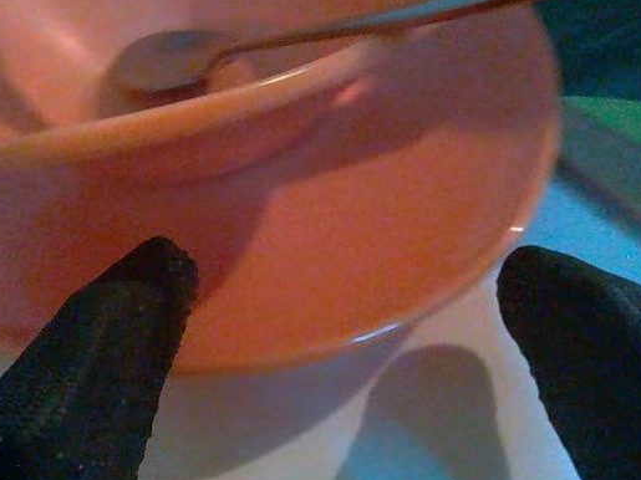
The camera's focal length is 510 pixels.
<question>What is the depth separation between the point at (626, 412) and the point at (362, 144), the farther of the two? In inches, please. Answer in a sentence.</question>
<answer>That's about 2.6 inches.</answer>
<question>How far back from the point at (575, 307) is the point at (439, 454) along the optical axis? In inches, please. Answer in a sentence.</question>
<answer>I'd say 1.1 inches.</answer>
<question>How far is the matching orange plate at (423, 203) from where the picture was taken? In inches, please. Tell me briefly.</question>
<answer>Looks like 4.7 inches.</answer>
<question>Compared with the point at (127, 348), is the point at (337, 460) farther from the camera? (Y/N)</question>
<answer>Y</answer>
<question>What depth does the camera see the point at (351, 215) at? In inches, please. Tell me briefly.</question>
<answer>Somewhere near 4.9 inches.</answer>
